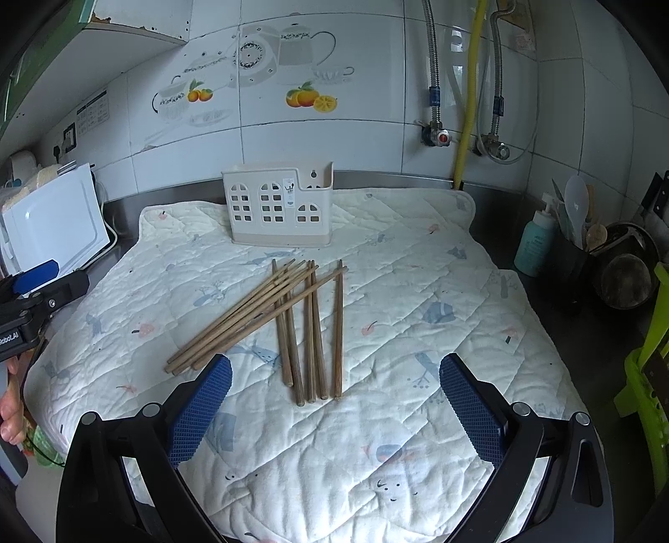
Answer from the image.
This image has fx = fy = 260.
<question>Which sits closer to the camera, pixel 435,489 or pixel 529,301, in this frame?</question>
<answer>Pixel 435,489</answer>
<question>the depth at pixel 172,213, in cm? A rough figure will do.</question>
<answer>50 cm</answer>
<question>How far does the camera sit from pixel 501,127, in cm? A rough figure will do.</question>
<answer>39 cm</answer>
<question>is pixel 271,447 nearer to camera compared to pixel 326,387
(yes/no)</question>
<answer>Yes</answer>
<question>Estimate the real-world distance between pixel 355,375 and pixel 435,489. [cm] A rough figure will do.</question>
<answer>13 cm</answer>
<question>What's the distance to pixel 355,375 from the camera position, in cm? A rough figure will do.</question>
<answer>23 cm</answer>
